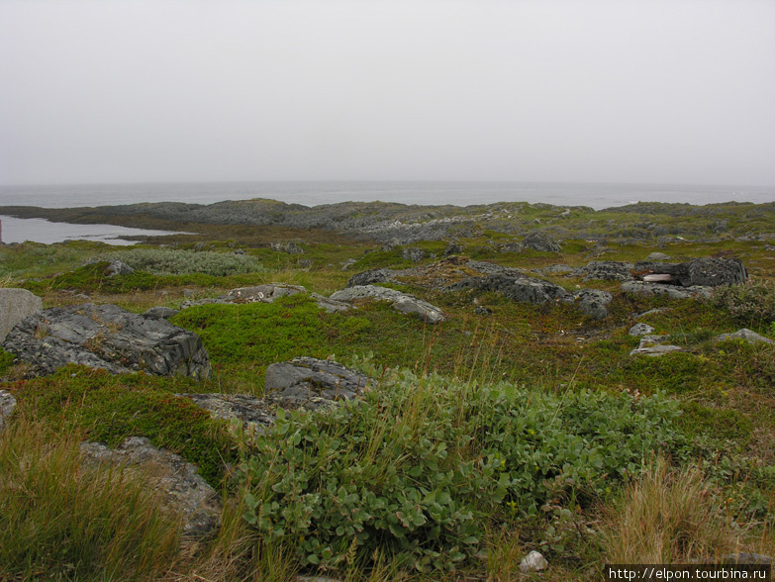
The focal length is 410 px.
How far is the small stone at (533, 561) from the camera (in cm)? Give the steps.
Opposite edges: (519, 563), (547, 563)
Real span ≈ 19.3 cm
Span in the image = 547 - 519 = 28 px
Depth = focal length × real span / span in the image = 410 × 19.3 / 28 = 282.6 cm
